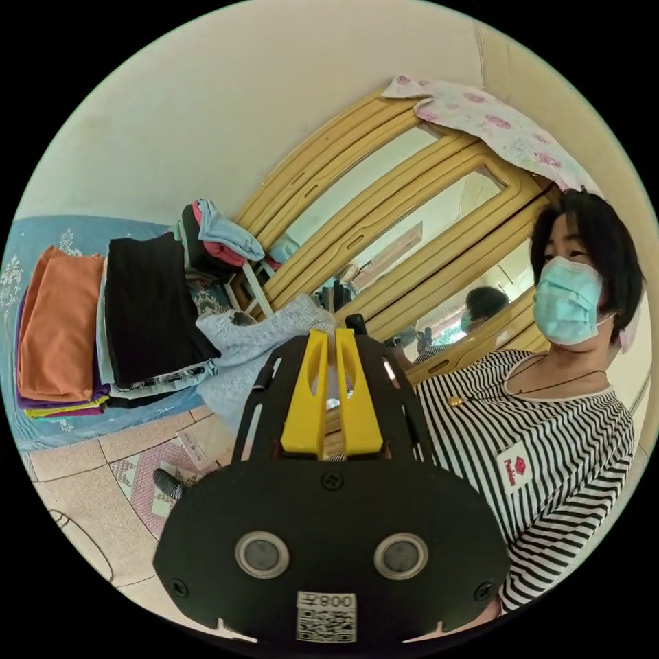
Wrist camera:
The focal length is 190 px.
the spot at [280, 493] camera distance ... 42 millimeters.
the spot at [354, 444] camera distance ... 62 millimeters.
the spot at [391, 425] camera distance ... 67 millimeters.
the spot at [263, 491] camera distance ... 42 millimeters.
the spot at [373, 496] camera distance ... 42 millimeters.
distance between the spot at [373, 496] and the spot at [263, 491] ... 32 millimeters.
